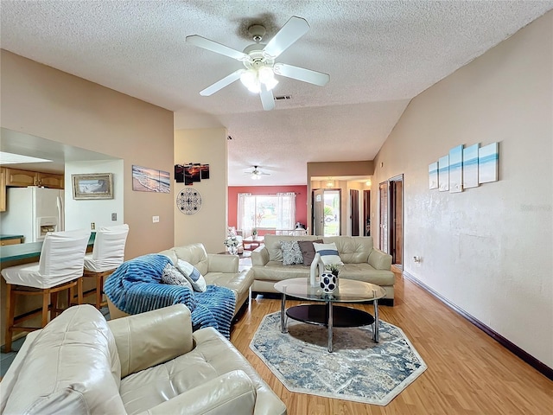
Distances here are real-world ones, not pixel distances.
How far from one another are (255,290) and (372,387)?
215cm

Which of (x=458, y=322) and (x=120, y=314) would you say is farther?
(x=458, y=322)

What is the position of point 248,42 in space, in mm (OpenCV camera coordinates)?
(-258, -1514, 2514)

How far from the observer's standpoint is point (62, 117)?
9.45 feet

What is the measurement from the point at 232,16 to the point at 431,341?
3320 millimetres

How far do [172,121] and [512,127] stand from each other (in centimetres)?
438

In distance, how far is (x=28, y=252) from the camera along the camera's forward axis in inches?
93.4

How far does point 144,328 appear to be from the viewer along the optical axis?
4.87 feet

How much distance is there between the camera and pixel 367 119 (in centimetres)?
532

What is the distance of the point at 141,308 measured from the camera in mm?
2051

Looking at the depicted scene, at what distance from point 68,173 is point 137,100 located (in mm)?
1380

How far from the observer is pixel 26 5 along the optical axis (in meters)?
1.93

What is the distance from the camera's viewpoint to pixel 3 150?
10.00 ft

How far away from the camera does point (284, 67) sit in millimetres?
2254

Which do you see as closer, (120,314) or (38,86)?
(120,314)

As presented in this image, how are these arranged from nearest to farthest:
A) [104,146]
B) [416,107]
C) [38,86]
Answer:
[38,86] → [104,146] → [416,107]

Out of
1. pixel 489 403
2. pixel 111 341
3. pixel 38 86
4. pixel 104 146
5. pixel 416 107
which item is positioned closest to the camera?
pixel 111 341

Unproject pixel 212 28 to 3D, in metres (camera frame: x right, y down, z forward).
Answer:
(-0.54, -1.49, 2.28)

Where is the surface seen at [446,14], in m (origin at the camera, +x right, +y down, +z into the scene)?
(1.31, -1.49, 2.11)

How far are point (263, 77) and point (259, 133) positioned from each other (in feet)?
11.3

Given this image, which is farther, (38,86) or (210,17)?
(38,86)

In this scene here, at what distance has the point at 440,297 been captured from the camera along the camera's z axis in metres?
3.69

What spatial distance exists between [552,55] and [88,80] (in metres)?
4.36
